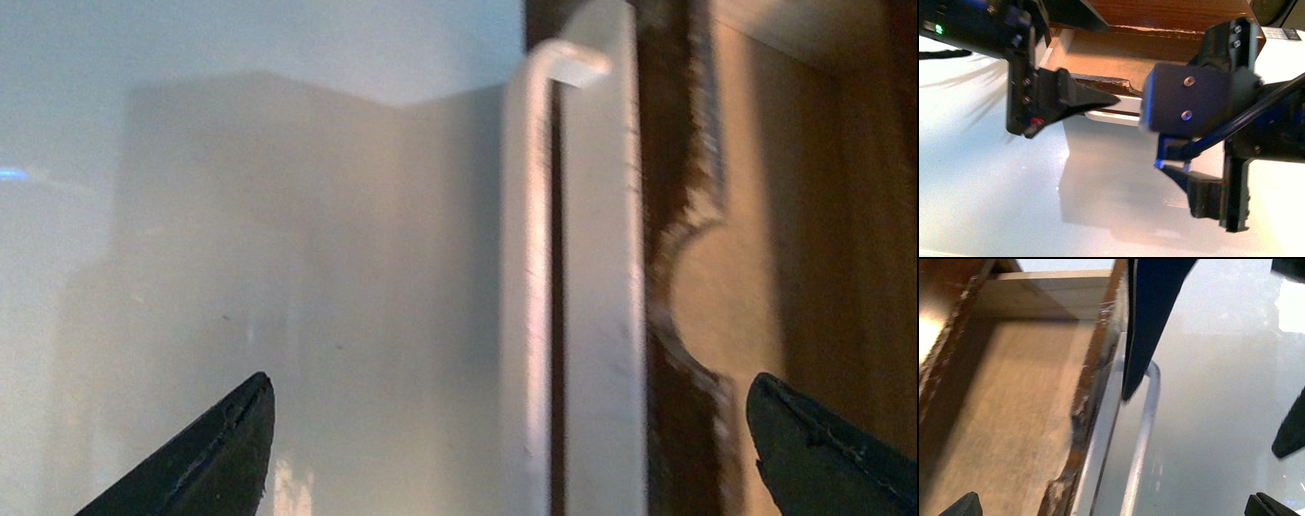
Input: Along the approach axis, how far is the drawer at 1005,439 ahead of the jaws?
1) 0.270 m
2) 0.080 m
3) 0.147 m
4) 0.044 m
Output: 3
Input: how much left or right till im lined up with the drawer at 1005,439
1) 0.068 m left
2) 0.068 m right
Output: 1
